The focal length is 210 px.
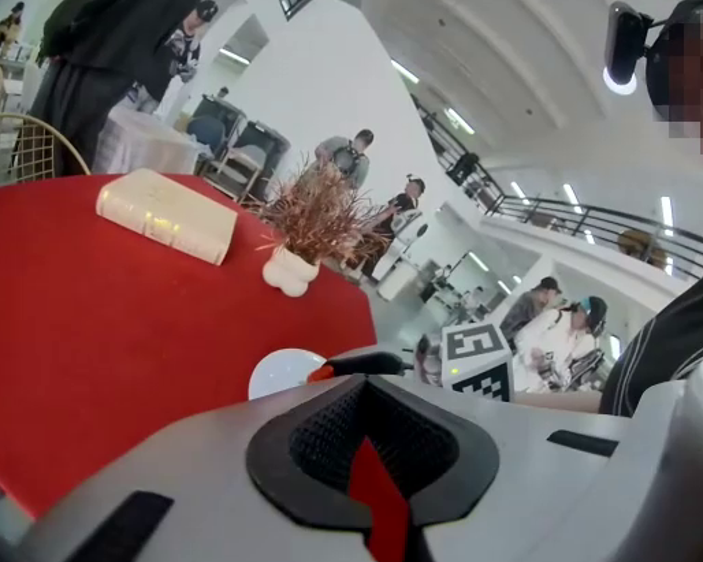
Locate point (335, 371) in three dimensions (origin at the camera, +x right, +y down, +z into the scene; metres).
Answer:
(-0.019, 0.106, 0.232)

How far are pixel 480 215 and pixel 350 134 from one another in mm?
3838

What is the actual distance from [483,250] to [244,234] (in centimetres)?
536.4

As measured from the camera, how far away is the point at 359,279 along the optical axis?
270.9 cm

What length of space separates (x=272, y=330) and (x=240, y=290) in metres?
0.087

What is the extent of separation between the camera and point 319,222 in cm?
31.8

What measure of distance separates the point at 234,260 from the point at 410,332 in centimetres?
292.5

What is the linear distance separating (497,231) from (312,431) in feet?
17.319

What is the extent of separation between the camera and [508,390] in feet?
0.465

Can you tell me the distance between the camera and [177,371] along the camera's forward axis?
0.160 m

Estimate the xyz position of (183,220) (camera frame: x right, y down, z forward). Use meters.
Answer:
(-0.264, -0.093, 0.268)

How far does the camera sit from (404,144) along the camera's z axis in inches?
107.29

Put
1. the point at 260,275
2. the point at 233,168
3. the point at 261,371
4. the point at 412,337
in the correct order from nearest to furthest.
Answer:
the point at 261,371 → the point at 260,275 → the point at 233,168 → the point at 412,337

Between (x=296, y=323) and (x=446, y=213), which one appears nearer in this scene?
(x=296, y=323)

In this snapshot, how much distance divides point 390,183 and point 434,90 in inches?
126.67

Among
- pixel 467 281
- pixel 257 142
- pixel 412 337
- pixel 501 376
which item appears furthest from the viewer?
pixel 467 281

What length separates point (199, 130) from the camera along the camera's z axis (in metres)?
1.629

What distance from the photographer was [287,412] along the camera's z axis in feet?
0.226

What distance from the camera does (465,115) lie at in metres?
3.564

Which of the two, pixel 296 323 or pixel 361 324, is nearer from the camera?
pixel 296 323

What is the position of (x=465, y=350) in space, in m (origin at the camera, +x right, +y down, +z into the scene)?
(0.103, 0.064, 0.167)

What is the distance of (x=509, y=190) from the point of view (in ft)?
13.973

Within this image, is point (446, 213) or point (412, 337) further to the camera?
point (446, 213)
